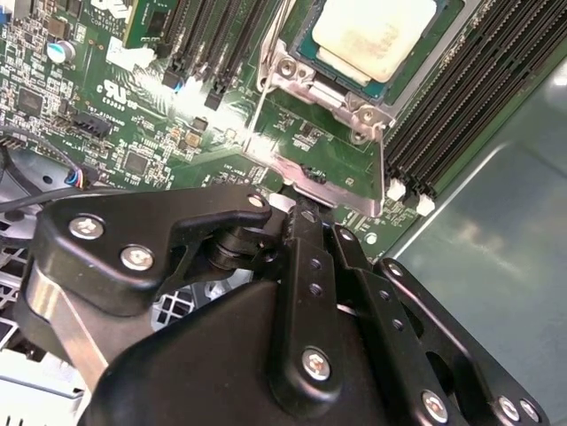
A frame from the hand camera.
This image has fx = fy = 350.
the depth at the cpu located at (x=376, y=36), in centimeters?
15.3cm
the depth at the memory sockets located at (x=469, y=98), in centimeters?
17.5cm
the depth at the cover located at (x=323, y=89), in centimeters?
16.9cm
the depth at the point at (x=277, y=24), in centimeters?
15.6cm
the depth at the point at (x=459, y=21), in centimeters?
15.5cm
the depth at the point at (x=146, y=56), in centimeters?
14.9cm
